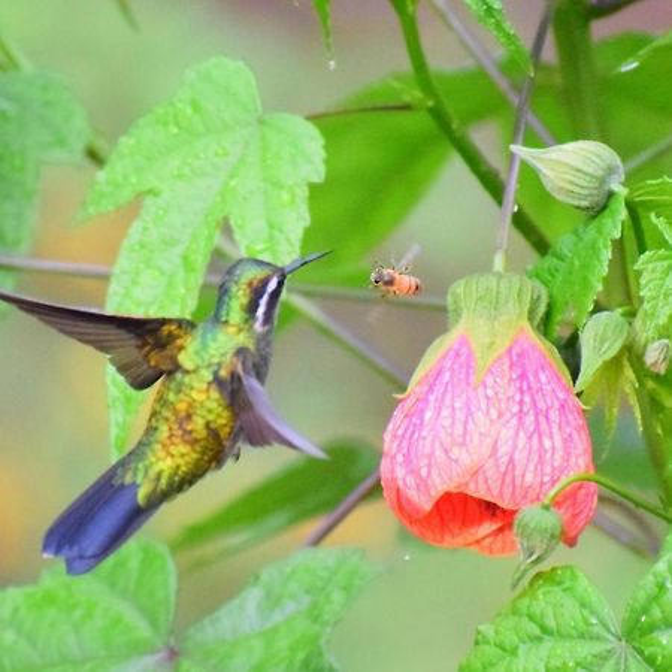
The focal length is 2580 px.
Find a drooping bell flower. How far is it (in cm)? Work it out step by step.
Pixel: (489, 426)
Edges: (474, 548), (506, 274)
Apparent size = √((506 - 474)² + (548 - 274)²) = 276 px
Real size ≈ 6.1 cm
Depth = focal length · real size / apparent size = 2580 · 6.1 / 276 = 57.0 cm
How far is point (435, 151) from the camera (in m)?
0.78
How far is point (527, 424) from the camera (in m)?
0.56
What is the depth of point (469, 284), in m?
0.60
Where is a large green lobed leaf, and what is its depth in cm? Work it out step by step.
Pixel: (197, 196)
Edges: (114, 453), (254, 82)
Apparent size = √((254 - 114)² + (453 - 82)²) = 397 px
Real size ≈ 9.8 cm
Depth = focal length · real size / apparent size = 2580 · 9.8 / 397 = 63.7 cm
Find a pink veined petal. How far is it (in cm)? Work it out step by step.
Pixel: (436, 432)
Edges: (409, 508), (466, 338)
Apparent size = √((466 - 409)² + (508 - 338)²) = 179 px
Real size ≈ 3.9 cm
Depth = focal length · real size / apparent size = 2580 · 3.9 / 179 = 56.2 cm
